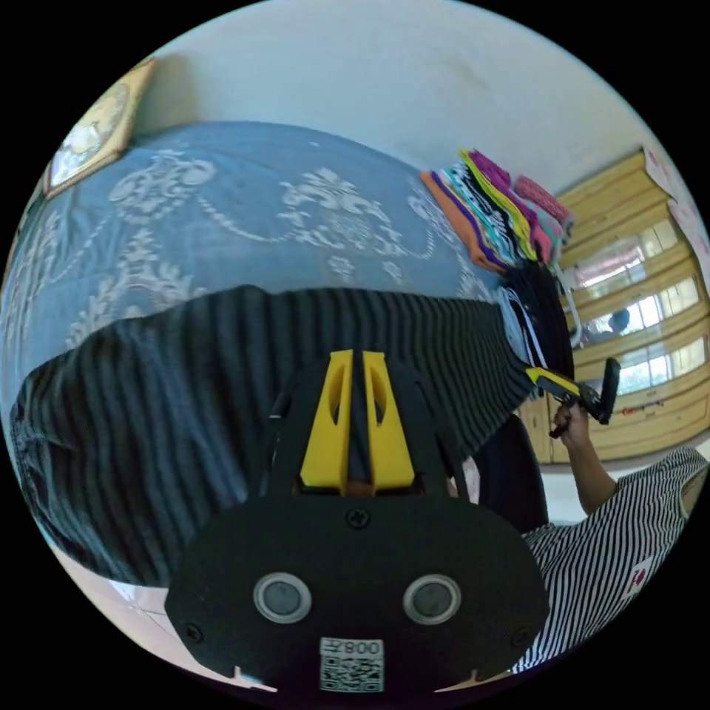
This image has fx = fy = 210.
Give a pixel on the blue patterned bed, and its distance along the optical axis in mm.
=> (222, 199), 286 mm
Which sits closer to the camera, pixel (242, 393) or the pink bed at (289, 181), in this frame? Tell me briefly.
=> I don't see a pink bed.
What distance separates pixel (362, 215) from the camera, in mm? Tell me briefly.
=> Maybe 454 mm.
